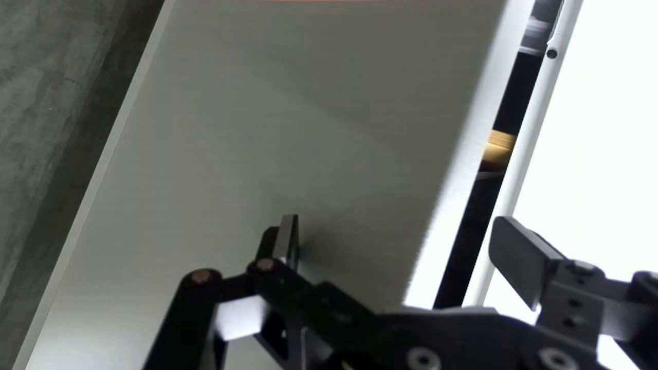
The camera is separated from the point at x=651, y=76 by 0.492 metres.
The depth at the point at x=37, y=189 is 0.939 metres.
In this image, the depth of the point at x=537, y=218 is roughly 0.498 metres.
The actual distance between the point at x=537, y=218 and the point at x=616, y=105 is close to 0.194 metres.
The point at x=547, y=143 appears at a camera distance of 0.508 metres.
Ranking the point at x=56, y=158 and the point at x=568, y=89 by depth, the farther comes out as the point at x=56, y=158.
Straight-line distance, the point at x=37, y=189 to the point at x=568, y=89: 1.206 metres.
The distance from the camera to the point at x=616, y=105 is 0.496 metres.
